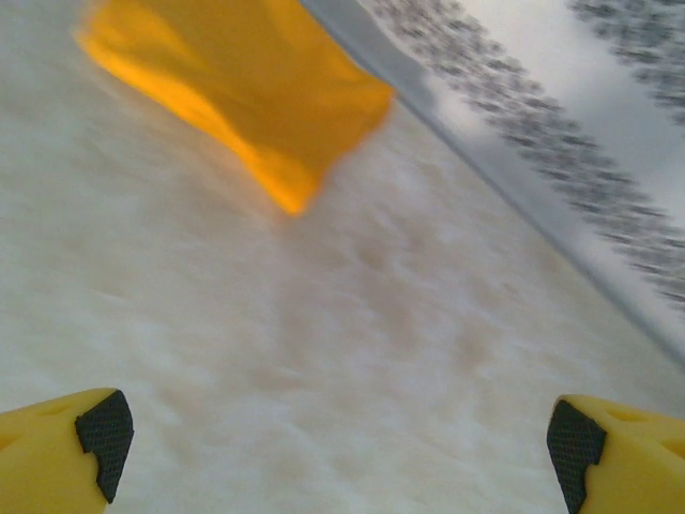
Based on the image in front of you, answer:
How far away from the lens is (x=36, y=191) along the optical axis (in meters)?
0.268

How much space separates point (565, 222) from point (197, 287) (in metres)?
0.466

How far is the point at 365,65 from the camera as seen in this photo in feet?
1.615

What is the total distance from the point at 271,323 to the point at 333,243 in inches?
3.71

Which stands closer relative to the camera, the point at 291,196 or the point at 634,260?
the point at 291,196

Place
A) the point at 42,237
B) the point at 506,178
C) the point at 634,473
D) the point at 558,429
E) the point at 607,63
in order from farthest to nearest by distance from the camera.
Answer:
the point at 506,178 > the point at 607,63 > the point at 42,237 > the point at 558,429 > the point at 634,473

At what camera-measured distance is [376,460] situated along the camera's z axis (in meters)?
0.309

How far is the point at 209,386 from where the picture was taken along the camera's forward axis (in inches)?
10.78

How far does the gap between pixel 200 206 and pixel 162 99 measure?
85mm

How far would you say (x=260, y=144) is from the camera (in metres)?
0.316

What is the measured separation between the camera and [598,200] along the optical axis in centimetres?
50.0

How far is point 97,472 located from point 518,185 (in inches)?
21.49

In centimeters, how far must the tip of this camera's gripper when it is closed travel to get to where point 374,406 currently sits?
24.6

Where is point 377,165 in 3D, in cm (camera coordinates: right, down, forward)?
(4.3, -9.7, 43.0)

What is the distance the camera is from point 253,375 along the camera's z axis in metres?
0.290

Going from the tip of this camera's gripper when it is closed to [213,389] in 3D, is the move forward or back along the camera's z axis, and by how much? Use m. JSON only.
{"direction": "forward", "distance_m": 0.181}

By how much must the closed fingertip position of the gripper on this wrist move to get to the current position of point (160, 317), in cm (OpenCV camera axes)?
(-11.6, 0.3, 18.1)

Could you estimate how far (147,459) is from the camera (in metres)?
0.242

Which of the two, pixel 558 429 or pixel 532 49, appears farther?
pixel 532 49

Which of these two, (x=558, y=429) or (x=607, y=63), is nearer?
(x=558, y=429)

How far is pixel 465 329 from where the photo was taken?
1.321 ft

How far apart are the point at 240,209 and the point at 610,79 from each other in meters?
0.382

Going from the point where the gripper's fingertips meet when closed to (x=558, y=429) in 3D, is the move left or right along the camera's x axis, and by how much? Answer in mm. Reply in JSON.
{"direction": "right", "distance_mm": 48}

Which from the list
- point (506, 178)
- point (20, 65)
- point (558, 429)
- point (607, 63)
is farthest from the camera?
point (506, 178)

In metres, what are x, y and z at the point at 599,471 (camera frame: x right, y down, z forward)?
(0.049, 0.039, 0.077)

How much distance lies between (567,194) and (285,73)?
36.9 cm

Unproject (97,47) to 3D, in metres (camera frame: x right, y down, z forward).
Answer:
(-0.175, -0.157, 0.307)
